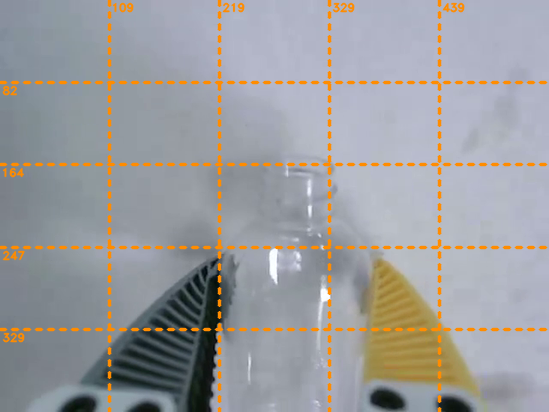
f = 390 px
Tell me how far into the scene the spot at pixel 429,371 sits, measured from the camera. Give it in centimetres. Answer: 9.7 cm.
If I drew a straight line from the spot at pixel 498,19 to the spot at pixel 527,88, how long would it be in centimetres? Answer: 2.3 cm.
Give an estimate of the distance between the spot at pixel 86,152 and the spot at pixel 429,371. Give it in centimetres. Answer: 12.1 cm.
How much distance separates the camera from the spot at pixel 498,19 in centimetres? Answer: 11.1 cm.
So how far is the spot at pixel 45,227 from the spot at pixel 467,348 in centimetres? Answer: 17.4 cm.
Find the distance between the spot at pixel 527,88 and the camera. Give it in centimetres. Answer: 11.9 cm.
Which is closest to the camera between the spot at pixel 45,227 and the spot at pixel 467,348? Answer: The spot at pixel 45,227.
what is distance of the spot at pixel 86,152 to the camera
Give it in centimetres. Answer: 12.9 cm.
